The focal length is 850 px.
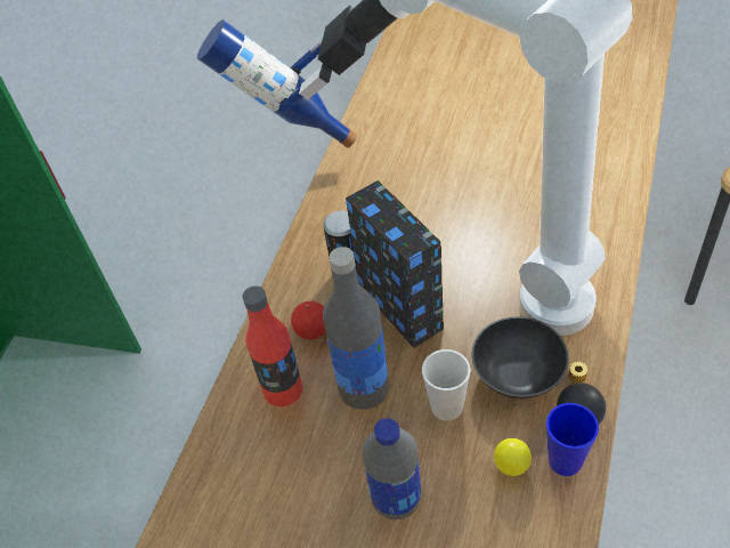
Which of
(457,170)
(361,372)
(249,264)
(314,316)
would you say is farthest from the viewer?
(249,264)

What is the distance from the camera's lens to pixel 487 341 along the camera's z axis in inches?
49.99

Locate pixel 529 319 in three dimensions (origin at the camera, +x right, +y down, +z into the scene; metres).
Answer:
(0.244, 0.067, 1.266)

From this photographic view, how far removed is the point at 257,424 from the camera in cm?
124.6

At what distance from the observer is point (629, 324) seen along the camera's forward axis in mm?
1298

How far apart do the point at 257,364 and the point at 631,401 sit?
1.245m

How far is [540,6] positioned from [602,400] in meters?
0.528

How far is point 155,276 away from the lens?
2.508 metres

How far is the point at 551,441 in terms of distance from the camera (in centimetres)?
109.3

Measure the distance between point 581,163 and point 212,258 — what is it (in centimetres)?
164.1

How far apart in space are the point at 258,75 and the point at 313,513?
2.266 ft

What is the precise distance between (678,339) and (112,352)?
4.963ft

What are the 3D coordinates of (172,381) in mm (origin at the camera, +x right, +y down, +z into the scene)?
(-511, 286, 2269)

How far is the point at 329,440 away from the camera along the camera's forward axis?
1.219 metres

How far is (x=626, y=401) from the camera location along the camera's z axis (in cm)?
211.3

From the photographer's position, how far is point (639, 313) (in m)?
2.275

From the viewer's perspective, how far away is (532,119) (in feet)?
5.277

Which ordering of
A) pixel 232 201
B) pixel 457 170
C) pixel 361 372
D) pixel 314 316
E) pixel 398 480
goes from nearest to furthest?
pixel 398 480 → pixel 361 372 → pixel 314 316 → pixel 457 170 → pixel 232 201

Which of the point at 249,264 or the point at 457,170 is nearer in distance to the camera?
the point at 457,170

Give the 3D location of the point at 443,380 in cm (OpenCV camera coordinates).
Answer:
(11.2, 15.3, 122.4)

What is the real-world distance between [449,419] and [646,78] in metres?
0.844

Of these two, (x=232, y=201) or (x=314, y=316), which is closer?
(x=314, y=316)
